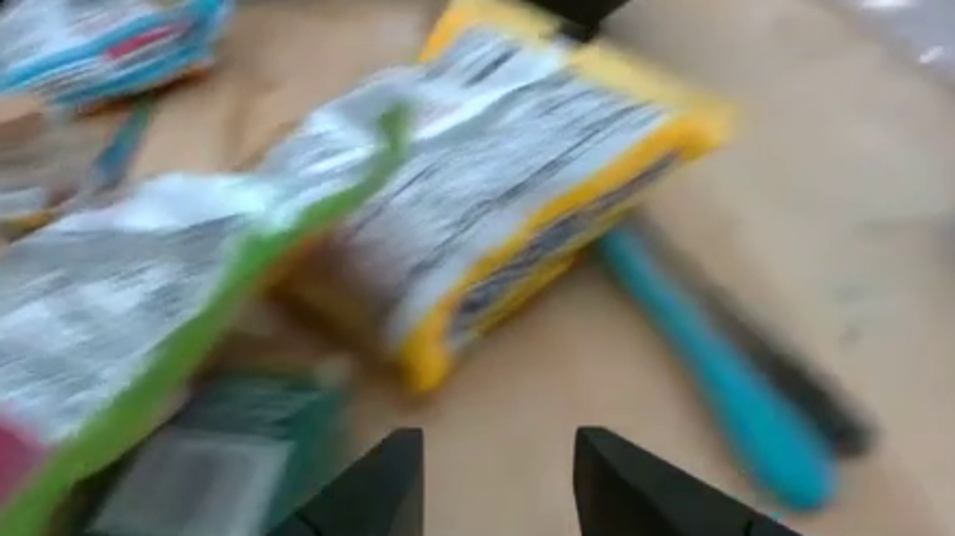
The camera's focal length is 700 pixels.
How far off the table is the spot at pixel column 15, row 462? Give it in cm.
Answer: 6.8 cm.
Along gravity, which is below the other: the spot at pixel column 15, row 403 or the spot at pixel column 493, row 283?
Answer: The spot at pixel column 493, row 283.
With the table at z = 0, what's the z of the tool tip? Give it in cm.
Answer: 6.5 cm.
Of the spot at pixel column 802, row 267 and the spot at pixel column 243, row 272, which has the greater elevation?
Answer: The spot at pixel column 243, row 272.
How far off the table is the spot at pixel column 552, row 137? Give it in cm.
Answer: 4.8 cm.
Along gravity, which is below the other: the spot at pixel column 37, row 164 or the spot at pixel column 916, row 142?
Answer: The spot at pixel column 916, row 142.
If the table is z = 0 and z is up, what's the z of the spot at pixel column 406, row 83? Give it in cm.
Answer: 4.5 cm.
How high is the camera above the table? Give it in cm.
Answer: 15.4 cm.
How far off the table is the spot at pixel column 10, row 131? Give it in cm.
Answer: 5.4 cm.
